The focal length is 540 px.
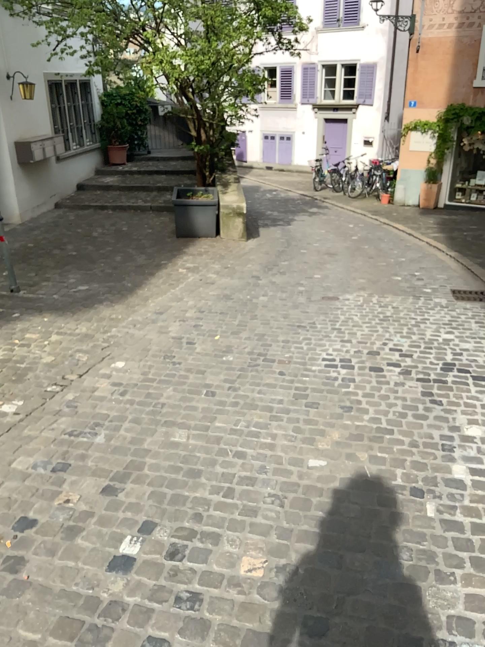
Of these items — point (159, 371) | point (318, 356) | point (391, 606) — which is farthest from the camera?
point (318, 356)

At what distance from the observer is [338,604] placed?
183cm

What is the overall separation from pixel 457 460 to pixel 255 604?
133cm

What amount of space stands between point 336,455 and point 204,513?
767mm

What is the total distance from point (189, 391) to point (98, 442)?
2.36ft

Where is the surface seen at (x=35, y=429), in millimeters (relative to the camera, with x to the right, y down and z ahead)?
(-1129, 620, 2959)

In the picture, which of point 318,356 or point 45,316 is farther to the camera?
point 45,316

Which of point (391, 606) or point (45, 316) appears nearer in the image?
point (391, 606)

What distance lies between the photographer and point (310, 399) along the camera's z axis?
129 inches

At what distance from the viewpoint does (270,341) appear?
13.8 feet

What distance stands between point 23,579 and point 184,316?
2995mm

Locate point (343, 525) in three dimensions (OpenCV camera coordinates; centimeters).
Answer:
(41, 85, 219)

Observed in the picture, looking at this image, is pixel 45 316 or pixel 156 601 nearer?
pixel 156 601

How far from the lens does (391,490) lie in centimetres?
242

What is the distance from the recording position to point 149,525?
221cm

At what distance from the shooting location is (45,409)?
318cm

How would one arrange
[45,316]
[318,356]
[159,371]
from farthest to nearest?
[45,316] → [318,356] → [159,371]

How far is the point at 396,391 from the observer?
337 centimetres

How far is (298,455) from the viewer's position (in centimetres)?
270

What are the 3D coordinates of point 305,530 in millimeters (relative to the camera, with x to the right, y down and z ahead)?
(258, 861, 2170)

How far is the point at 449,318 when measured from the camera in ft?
15.6

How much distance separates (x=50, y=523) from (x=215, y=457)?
2.66ft

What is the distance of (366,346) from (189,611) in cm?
268
